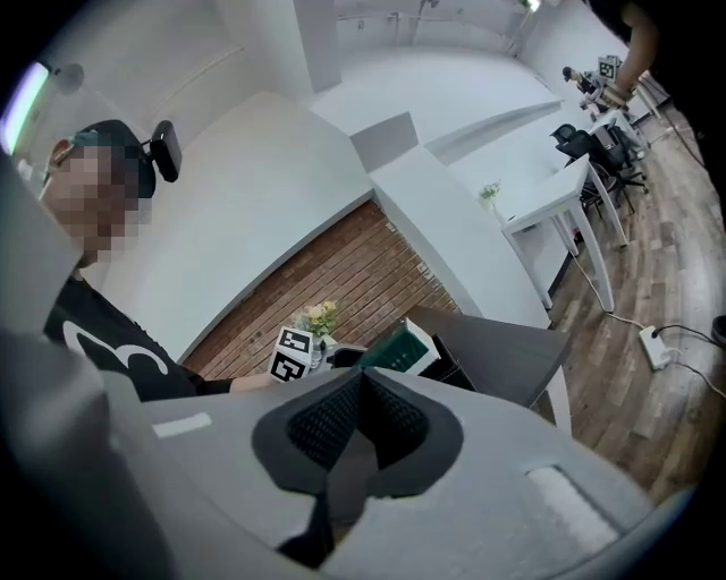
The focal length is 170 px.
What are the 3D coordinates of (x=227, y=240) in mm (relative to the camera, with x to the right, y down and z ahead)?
(-787, -264, 817)

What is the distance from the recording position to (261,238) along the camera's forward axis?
0.823 m

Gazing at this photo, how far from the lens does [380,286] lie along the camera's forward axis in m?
0.955

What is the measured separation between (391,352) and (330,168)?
1009 mm

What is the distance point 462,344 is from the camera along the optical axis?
14.70 inches

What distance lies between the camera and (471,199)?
79.3cm

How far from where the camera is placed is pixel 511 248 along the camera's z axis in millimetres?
783

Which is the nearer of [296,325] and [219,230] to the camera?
[296,325]

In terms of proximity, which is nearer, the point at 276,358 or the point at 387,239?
the point at 276,358

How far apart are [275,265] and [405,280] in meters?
0.721

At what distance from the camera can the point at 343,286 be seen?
953mm

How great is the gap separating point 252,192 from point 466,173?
4.690 ft

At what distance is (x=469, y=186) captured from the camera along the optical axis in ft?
3.218

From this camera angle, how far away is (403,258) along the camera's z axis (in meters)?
0.964

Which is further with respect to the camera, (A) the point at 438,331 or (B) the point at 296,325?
(B) the point at 296,325

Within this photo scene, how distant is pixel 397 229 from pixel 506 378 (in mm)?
906

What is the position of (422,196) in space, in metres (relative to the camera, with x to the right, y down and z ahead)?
(0.297, -0.458, 0.790)
